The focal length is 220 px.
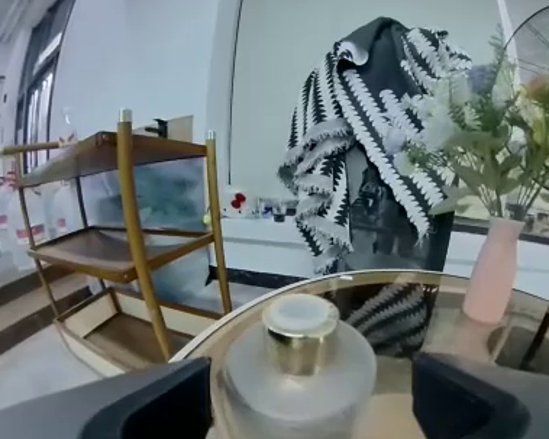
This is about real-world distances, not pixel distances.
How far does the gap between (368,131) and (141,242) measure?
1.879ft

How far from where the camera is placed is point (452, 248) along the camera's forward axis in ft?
2.896

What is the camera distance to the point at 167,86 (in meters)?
1.262

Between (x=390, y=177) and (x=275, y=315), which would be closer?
(x=275, y=315)

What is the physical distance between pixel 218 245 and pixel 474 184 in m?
0.531

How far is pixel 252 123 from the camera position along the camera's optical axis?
51.76 inches

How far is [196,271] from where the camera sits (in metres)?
1.212

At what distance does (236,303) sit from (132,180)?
0.926m

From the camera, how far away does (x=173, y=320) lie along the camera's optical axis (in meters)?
0.727

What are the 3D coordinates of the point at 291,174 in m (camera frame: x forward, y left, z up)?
(0.695, -0.053, 0.144)

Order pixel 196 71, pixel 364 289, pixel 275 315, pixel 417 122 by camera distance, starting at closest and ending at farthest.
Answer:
pixel 275 315 < pixel 364 289 < pixel 417 122 < pixel 196 71

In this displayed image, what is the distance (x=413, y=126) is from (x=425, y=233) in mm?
285

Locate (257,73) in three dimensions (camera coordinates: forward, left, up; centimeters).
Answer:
(126.7, 12.9, 90.5)

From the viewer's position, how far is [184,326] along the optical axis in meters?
0.708

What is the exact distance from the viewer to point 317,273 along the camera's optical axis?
0.642m

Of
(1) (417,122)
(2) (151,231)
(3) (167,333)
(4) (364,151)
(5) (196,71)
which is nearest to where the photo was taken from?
(3) (167,333)

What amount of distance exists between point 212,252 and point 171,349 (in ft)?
3.121

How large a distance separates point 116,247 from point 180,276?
554mm

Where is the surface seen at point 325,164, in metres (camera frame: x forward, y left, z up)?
(0.574, -0.132, 0.150)

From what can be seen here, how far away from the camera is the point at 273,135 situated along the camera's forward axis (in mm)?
1280

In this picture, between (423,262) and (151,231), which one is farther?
(151,231)

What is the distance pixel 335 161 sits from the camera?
574mm

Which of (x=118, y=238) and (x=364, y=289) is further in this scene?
(x=118, y=238)
